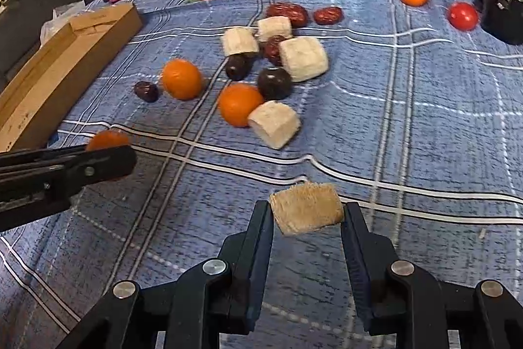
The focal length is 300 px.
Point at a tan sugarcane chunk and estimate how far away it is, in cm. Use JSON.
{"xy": [305, 207], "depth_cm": 11.1}
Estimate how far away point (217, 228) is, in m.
0.17
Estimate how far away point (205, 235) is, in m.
0.17
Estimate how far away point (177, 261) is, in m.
0.15
